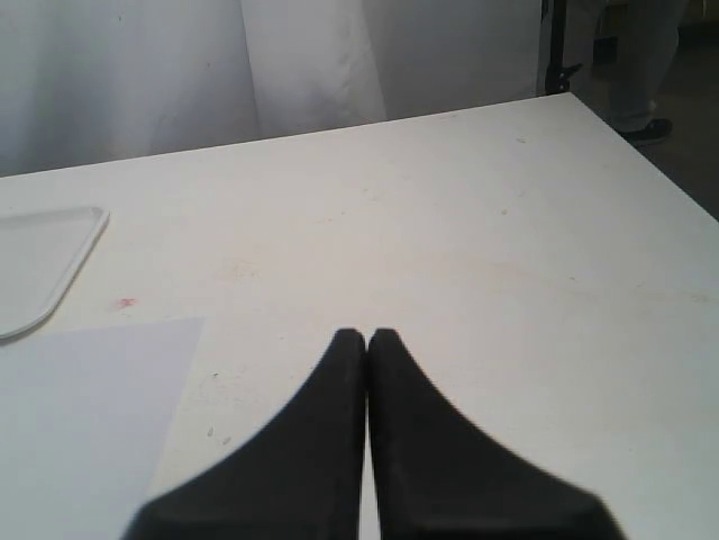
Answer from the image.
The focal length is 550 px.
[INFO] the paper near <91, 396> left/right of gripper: left
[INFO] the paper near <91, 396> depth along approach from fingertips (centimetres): 20.4
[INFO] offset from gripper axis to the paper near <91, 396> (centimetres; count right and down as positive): [-17.1, 14.2]
